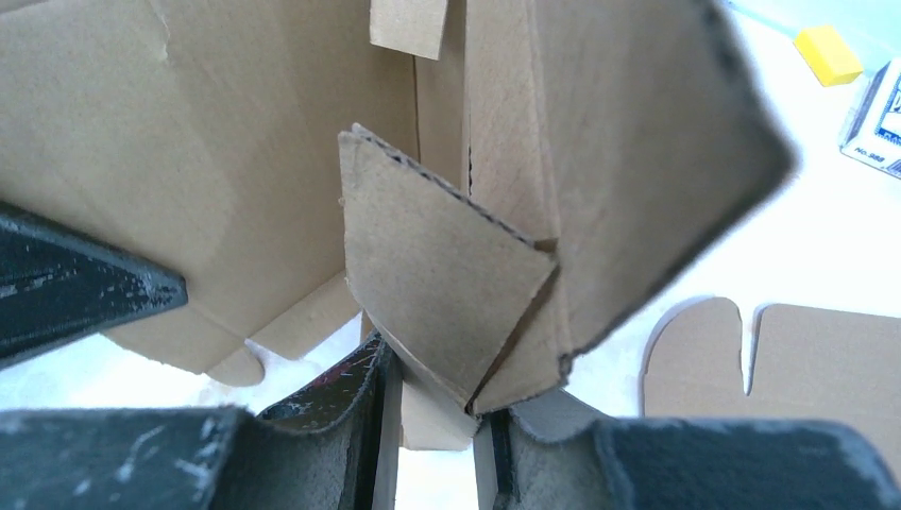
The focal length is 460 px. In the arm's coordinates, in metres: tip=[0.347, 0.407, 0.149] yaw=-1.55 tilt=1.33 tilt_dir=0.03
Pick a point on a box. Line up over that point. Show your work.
Box: pixel (871, 132)
Where the gripper would land: (438, 321)
Offset right in the image ~ 0.294 m
Offset up in the image ~ 0.172 m
Image right, in the arm's axes = (cos(yaw), sin(yaw)) = (cos(-1.55), sin(-1.55)) = (0.021, -1.000)
Image up, in the arm's axes = (-sin(yaw), cos(yaw)) = (1.000, 0.021)
Move = offset right * image right + offset up * image up = 0.294 * (0.021, -1.000) + 0.172 * (1.000, 0.021) = (0.178, -0.290) m
Goal = tip + move = (0.347, 0.407) + (0.178, -0.290) = (0.525, 0.117) m
Distance to move = sqrt(0.178**2 + (-0.290)**2) = 0.340 m
Already lined up (within 0.02 m)? 0.340 >= 0.02, so no
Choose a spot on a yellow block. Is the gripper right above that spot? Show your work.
Yellow block: pixel (833, 63)
Where the gripper would land: (438, 321)
Offset right in the image ~ 0.295 m
Offset up in the image ~ 0.243 m
Image right, in the arm's axes = (cos(yaw), sin(yaw)) = (cos(-1.55), sin(-1.55)) = (0.021, -1.000)
Image up, in the arm's axes = (-sin(yaw), cos(yaw)) = (1.000, 0.021)
Move = offset right * image right + offset up * image up = 0.295 * (0.021, -1.000) + 0.243 * (1.000, 0.021) = (0.249, -0.290) m
Goal = tip + move = (0.347, 0.407) + (0.249, -0.290) = (0.596, 0.117) m
Distance to move = sqrt(0.249**2 + (-0.290)**2) = 0.382 m
Lined up (within 0.02 m)? 0.382 >= 0.02, so no
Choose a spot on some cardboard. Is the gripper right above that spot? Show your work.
Cardboard: pixel (823, 376)
Where the gripper would land: (438, 321)
Offset right in the image ~ 0.220 m
Offset up in the image ~ 0.010 m (measured parallel to the ground, though from here the point appears below the landing spot)
Image right, in the arm's axes = (cos(yaw), sin(yaw)) = (cos(-1.55), sin(-1.55)) = (0.021, -1.000)
Image up, in the arm's axes = (-sin(yaw), cos(yaw)) = (1.000, 0.021)
Move = offset right * image right + offset up * image up = 0.220 * (0.021, -1.000) + 0.010 * (1.000, 0.021) = (0.015, -0.220) m
Goal = tip + move = (0.347, 0.407) + (0.015, -0.220) = (0.362, 0.187) m
Distance to move = sqrt(0.015**2 + (-0.220)**2) = 0.221 m
Lined up (within 0.02 m)? 0.221 >= 0.02, so no
